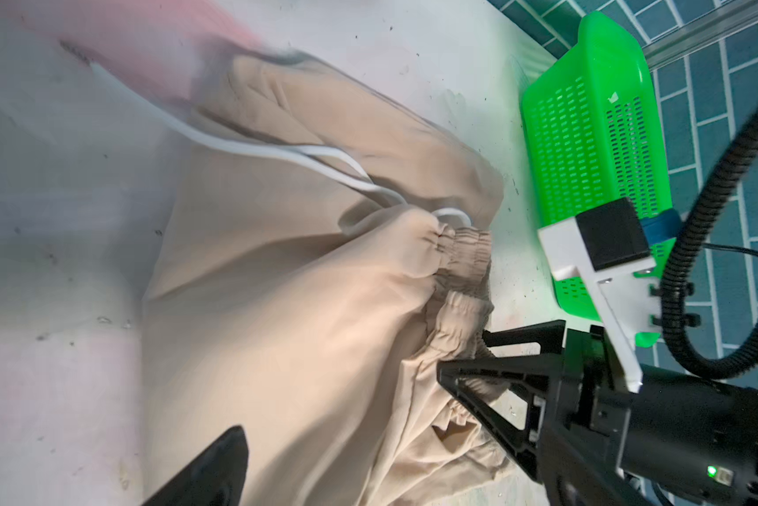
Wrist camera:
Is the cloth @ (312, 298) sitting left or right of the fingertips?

Left

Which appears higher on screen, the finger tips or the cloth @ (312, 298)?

The cloth @ (312, 298)

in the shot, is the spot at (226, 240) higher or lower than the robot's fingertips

Higher

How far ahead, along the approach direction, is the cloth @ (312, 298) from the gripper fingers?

Approx. 8.4cm

